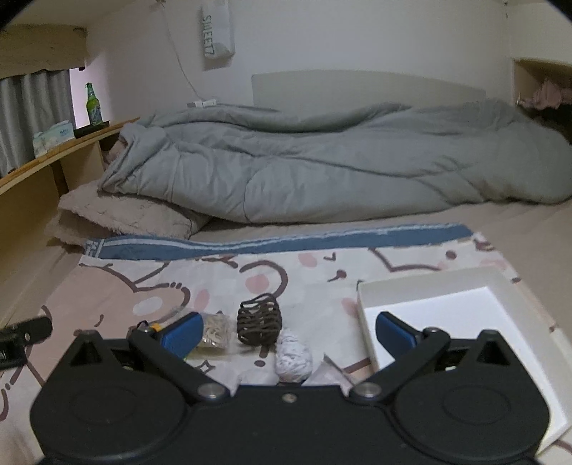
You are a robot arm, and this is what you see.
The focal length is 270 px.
1. nearer the camera? point [193, 297] or point [474, 199]
A) point [474, 199] B) point [193, 297]
B)
2. From the camera's point of view, which is nearer: point [369, 217] or point [213, 54]?
A) point [369, 217] B) point [213, 54]
A)
3. Which has more distance from the camera: point [148, 172] or point [436, 53]?
A) point [148, 172] B) point [436, 53]
B)
4. How far away from the viewer does point [128, 306] sit?
A) 10.6 in B) 17.2 in
B)
